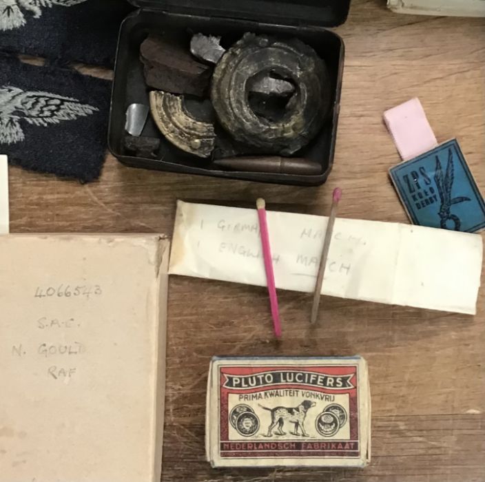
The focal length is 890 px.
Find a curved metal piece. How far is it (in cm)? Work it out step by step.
Pixel: (284, 68)
Edge pixels: (223, 56), (320, 129)
Span in the image = sqrt((320 - 223)^2 + (129 - 56)^2) = 121 px
True span: about 4.2 cm
Depth = focal length * true span / span in the image = 890 * 4.2 / 121 = 30.9 cm
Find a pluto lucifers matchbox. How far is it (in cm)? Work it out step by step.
Pixel: (288, 412)
Edge pixels: (207, 412), (369, 412)
Span in the image = 369 - 207 = 162 px
True span: about 5.3 cm
Depth = focal length * true span / span in the image = 890 * 5.3 / 162 = 29.1 cm
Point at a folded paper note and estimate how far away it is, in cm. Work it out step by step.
Pixel: (348, 256)
Edge pixels: (175, 237), (478, 275)
Span in the image = sqrt((478 - 175)^2 + (275 - 237)^2) = 305 px
True span: about 10.6 cm
Depth = focal length * true span / span in the image = 890 * 10.6 / 305 = 30.9 cm
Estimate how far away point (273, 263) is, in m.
0.31
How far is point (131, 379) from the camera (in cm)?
28.1
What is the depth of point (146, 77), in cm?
30.9
